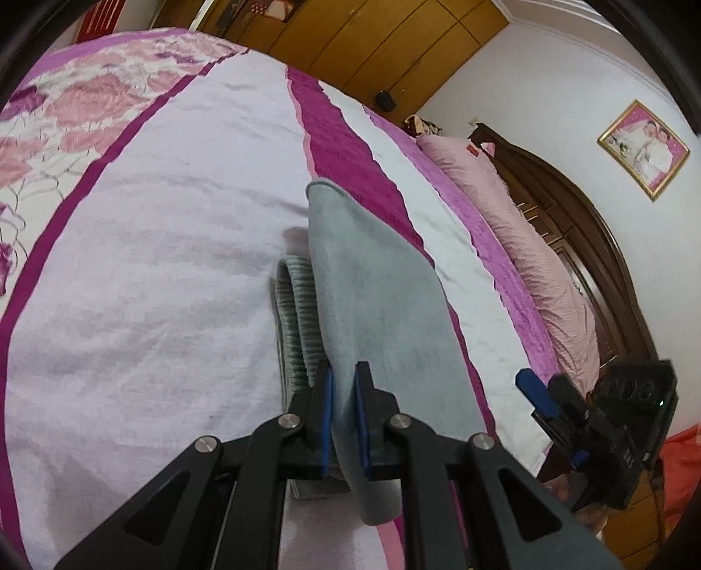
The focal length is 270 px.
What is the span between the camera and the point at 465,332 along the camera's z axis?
1.030 ft

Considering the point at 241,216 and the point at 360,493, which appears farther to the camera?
the point at 241,216

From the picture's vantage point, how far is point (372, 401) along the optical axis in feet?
0.29

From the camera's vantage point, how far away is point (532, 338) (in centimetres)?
56.7

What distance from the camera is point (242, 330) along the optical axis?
14.0cm

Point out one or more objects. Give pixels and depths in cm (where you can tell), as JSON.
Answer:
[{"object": "pale pink pillow", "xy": [520, 240], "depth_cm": 89.4}, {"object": "folded grey fabric pants", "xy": [373, 298], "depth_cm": 14.6}, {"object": "dark carved wooden headboard", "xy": [570, 228]}]

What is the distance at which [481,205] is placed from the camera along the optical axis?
40.25 inches

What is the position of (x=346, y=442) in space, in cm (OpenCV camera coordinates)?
(0.3, 5.7, 9.7)

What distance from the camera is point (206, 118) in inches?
8.97

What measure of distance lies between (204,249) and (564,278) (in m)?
1.22

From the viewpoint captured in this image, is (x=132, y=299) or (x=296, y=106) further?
(x=296, y=106)

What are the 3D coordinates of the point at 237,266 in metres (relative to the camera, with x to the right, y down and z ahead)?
(-0.064, -0.020, 0.160)

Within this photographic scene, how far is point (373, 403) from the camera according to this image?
3.43 inches

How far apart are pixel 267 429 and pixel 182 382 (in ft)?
0.19

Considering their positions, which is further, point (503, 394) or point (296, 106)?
point (296, 106)

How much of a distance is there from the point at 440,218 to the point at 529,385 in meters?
0.44

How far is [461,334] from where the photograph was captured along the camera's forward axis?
30.0 centimetres

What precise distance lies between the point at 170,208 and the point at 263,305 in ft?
0.31
